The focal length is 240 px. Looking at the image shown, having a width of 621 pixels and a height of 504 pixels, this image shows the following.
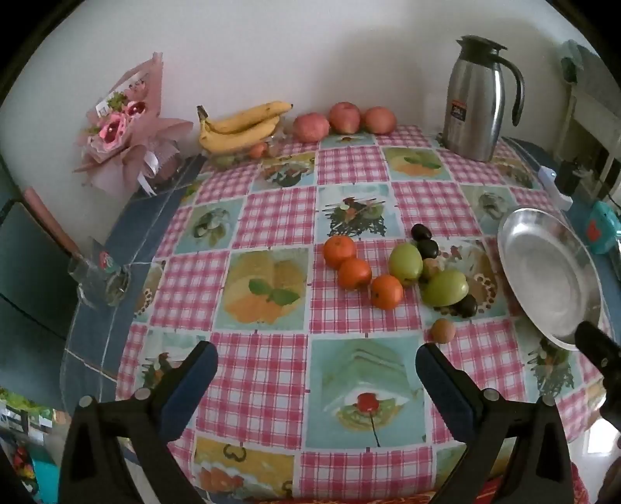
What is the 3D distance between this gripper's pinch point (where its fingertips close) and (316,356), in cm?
11.9

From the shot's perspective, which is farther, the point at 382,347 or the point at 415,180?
the point at 415,180

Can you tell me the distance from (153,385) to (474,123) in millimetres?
691

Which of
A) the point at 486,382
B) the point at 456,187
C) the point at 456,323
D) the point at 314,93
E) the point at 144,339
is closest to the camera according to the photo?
the point at 486,382

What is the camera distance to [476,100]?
28.1cm

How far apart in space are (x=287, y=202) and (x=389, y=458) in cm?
37.5

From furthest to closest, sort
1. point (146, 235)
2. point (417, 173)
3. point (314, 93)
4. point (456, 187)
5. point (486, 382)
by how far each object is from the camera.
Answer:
point (314, 93)
point (146, 235)
point (417, 173)
point (456, 187)
point (486, 382)

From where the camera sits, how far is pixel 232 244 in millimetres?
346

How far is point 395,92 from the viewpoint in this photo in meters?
0.422

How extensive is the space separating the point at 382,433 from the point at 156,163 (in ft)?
2.024

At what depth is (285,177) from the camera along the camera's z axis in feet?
1.342

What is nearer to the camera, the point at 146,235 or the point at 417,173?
the point at 417,173

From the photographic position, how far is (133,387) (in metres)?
0.236

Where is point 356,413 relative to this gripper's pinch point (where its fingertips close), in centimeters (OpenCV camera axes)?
(4.0, 10.0, 6.7)

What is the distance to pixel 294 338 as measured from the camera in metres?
0.253

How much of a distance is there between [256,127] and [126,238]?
1.272 feet

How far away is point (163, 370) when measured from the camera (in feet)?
0.814

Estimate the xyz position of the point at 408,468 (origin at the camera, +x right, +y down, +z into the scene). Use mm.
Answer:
(87, 183, 154)

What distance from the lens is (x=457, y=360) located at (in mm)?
208

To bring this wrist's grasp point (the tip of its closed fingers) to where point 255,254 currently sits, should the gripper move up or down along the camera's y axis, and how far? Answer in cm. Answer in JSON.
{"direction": "up", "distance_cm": 6.0}

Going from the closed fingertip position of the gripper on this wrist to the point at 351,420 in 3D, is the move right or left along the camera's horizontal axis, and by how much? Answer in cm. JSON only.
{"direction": "right", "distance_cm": 3.6}

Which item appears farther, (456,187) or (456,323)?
(456,187)

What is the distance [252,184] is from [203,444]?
0.421 metres

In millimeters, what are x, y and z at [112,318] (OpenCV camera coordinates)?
(-364, 81, 310)

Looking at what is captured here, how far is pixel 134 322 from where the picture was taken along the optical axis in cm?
29.7

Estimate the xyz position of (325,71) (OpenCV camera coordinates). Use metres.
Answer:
(0.025, -0.453, 0.392)

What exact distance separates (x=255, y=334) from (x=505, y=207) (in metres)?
0.441
